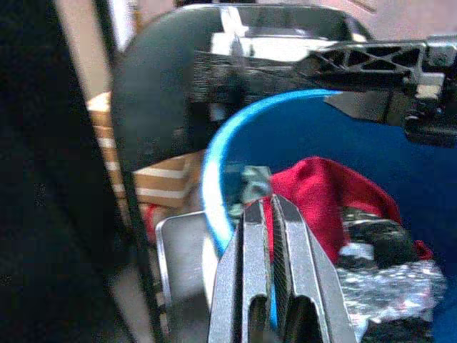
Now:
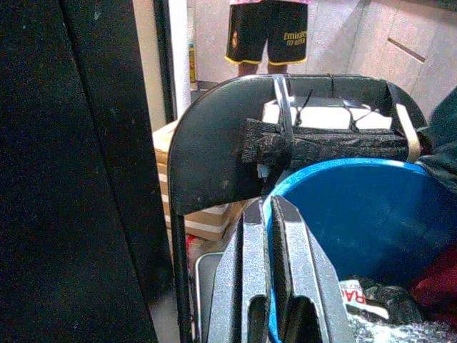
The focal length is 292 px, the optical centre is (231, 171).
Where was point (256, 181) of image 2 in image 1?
[211, 126]
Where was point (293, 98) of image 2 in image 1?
[245, 27]
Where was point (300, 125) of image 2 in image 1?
[253, 56]
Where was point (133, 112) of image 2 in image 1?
[44, 32]
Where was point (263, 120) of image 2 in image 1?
[213, 51]
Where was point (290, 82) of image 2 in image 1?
[240, 11]
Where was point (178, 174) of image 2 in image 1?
[121, 124]
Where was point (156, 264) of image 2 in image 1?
[106, 225]
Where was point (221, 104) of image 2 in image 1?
[164, 40]
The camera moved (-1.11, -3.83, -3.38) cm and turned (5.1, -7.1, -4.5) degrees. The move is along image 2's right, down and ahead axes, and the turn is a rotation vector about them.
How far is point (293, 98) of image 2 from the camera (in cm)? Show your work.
In image 1: (245, 27)
Lens distortion: small
With the camera's turn undone = (245, 27) rotated by (-5.1, 7.1, 4.5) degrees = (290, 59)
Shift in y = 59 - 98 = -39 px
Pixels from centre = 59 - 171 = -112 px
Depth = (focal length * move down - pixels from centre * move ahead) / shift = (292 * (-3.83) - (-112) * (-3.38)) / (-39) = (-1118.36 - 378.56) / (-39) = -1496.92 / (-39) = 38.4 cm
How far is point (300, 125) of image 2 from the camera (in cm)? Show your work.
In image 1: (253, 56)
Lens distortion: small
With the camera's turn undone = (253, 56) rotated by (-5.1, 7.1, 4.5) degrees = (297, 87)
Shift in y = 87 - 125 = -38 px
Pixels from centre = 87 - 171 = -84 px
Depth = (focal length * move down - pixels from centre * move ahead) / shift = (292 * (-3.83) - (-84) * (-3.38)) / (-38) = (-1118.36 - 283.92) / (-38) = -1402.28 / (-38) = 36.9 cm
